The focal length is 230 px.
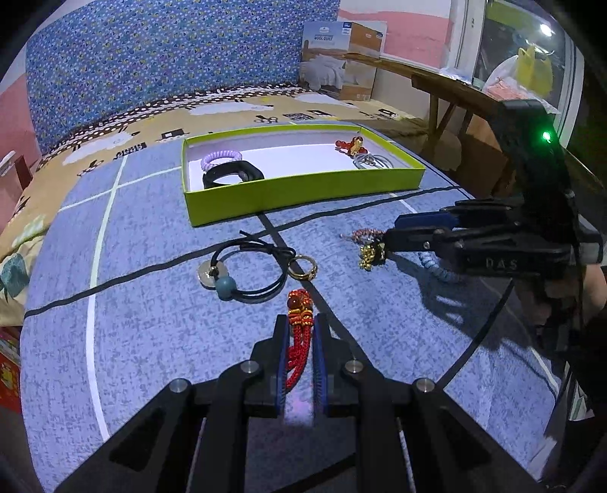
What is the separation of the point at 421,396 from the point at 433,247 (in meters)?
0.113

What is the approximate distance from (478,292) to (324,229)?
0.152 metres

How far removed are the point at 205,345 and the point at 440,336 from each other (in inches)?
5.95

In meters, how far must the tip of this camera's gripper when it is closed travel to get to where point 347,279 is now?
0.050

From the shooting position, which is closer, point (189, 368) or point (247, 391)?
point (247, 391)

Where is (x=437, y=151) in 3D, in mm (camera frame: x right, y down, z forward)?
(627, -501, 845)

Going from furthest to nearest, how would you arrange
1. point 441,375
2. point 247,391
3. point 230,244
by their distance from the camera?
point 230,244, point 441,375, point 247,391

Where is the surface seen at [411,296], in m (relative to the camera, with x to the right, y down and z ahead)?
(0.081, 0.026, 0.156)

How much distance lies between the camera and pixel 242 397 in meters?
0.060

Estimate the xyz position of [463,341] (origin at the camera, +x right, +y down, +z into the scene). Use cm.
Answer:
(11.8, 5.8, 13.1)

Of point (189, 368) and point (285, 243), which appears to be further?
point (285, 243)

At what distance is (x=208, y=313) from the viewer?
0.435ft

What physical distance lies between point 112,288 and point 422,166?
13.85 inches

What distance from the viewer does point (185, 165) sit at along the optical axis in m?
0.211

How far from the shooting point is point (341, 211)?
8.38 inches

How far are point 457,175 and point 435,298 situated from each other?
125.5 centimetres

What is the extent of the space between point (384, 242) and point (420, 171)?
0.486 feet

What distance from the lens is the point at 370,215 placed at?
0.215m

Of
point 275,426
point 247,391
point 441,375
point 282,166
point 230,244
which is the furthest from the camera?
point 282,166

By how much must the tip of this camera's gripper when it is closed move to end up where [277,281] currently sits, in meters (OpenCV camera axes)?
(-0.014, -0.022, 0.017)

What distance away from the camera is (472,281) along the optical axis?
0.171 metres

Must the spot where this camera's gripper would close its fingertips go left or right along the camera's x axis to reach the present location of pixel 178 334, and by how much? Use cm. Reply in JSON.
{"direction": "left", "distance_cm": 7.2}

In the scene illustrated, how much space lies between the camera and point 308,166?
0.270m

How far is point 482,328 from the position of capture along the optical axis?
13.8 cm

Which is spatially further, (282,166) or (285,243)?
(282,166)

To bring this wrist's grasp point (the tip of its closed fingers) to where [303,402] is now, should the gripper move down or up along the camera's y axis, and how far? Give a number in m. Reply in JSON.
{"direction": "down", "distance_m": 0.037}

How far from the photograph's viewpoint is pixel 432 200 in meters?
0.259
